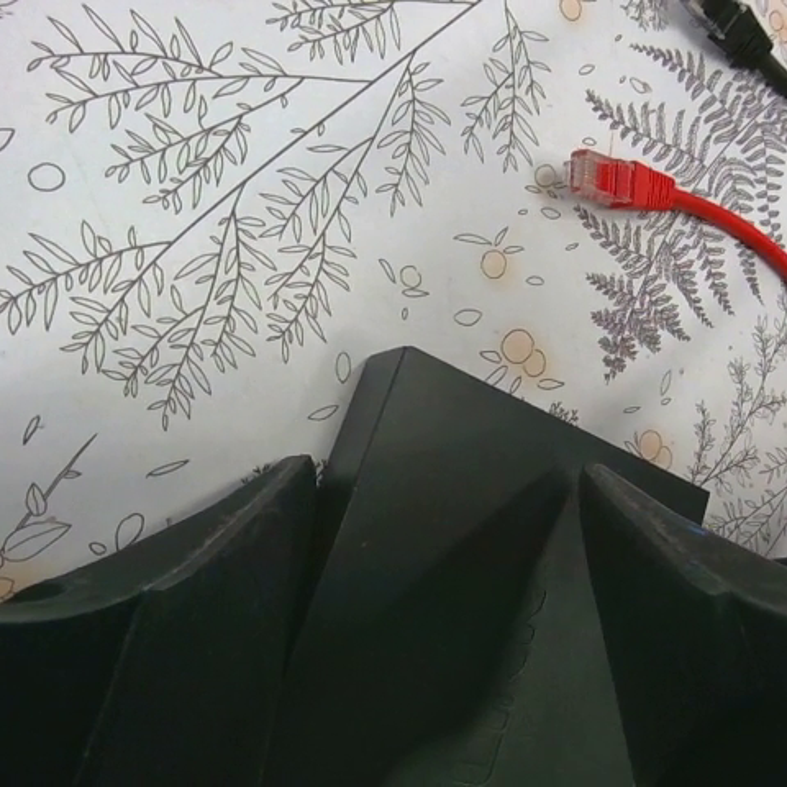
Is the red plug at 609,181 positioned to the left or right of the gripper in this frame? right
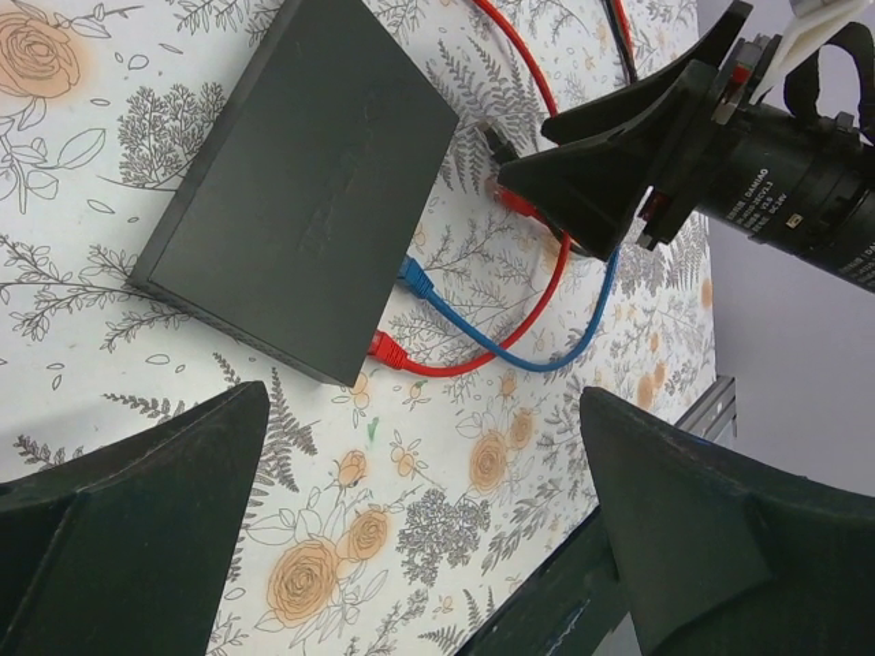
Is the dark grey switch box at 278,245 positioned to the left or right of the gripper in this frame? left
